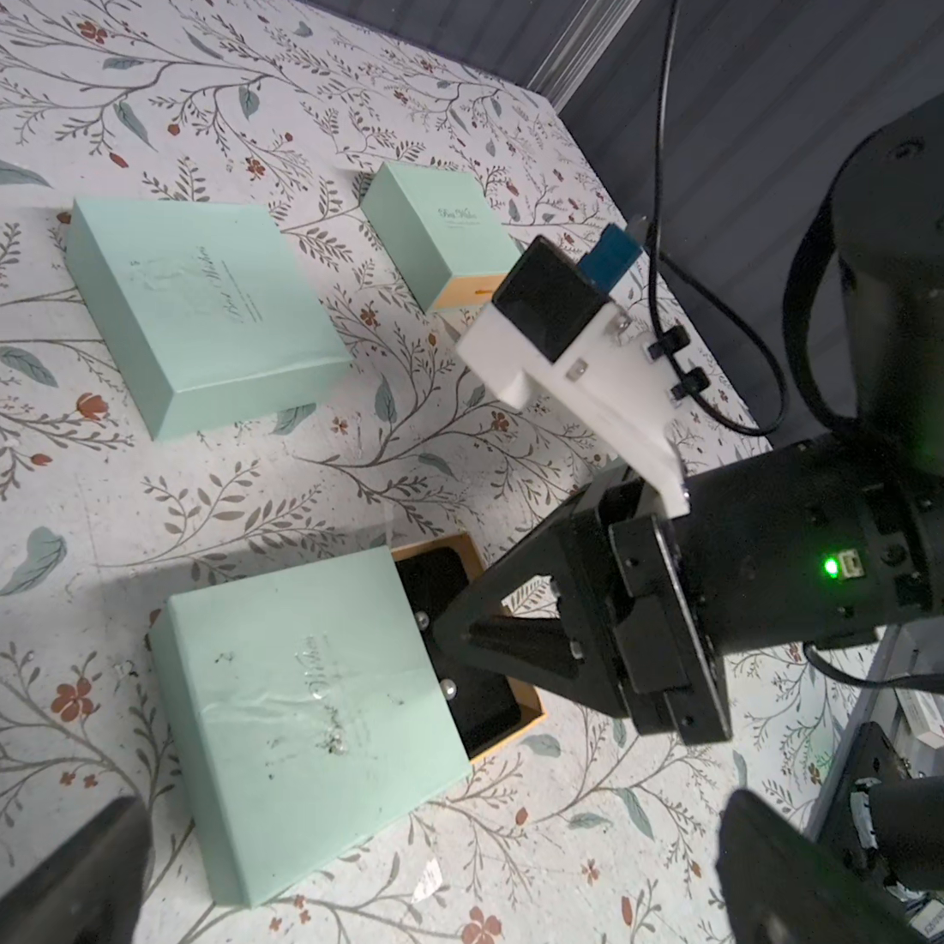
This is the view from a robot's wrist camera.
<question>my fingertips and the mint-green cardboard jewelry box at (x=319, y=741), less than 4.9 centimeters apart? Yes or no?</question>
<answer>No.</answer>
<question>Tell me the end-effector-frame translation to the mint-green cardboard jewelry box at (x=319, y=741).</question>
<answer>3.7 centimeters to the left, 6.8 centimeters down and 7.6 centimeters forward.</answer>
